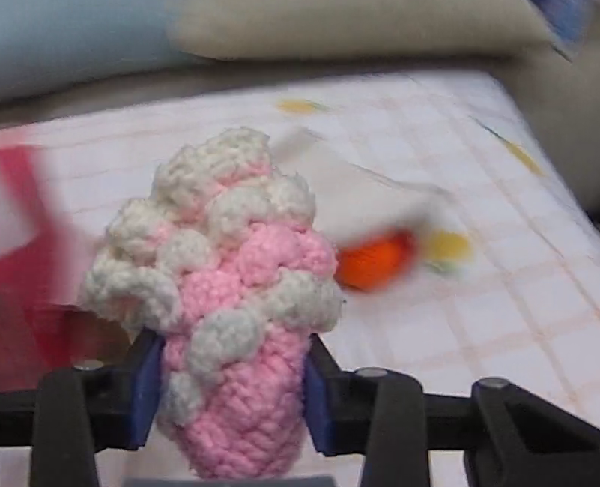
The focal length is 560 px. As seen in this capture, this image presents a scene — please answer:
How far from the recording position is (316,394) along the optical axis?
112 millimetres

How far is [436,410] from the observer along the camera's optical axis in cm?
9.3

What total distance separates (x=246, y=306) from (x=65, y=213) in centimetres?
34.0

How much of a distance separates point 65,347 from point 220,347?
0.196 m

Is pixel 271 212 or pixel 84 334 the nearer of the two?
pixel 271 212

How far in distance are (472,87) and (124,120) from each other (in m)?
0.378

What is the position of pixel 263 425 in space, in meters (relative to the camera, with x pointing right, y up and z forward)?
(-0.008, -0.041, 0.122)

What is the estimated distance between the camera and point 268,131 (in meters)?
0.504

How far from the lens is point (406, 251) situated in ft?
1.153

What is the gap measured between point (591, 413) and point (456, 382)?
0.083 meters

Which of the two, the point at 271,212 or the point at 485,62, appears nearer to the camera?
the point at 271,212

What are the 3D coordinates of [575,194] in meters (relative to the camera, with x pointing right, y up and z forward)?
(0.425, 0.069, 0.785)

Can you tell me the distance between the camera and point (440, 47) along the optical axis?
60.7 centimetres

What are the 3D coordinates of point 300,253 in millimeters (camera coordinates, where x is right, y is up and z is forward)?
(0, -2, 137)

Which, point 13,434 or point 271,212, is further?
point 271,212

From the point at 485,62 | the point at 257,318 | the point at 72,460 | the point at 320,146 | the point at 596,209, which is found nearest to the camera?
the point at 72,460

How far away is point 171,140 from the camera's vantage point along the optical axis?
1.624 ft

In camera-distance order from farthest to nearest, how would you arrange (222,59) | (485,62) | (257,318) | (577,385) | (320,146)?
(485,62) > (222,59) > (320,146) > (577,385) > (257,318)

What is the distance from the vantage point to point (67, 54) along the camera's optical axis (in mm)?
558

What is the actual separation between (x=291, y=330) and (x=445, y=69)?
57.0 cm

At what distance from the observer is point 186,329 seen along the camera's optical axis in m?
0.129

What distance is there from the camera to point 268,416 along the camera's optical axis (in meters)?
0.122

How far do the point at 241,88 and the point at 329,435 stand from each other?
1.788ft
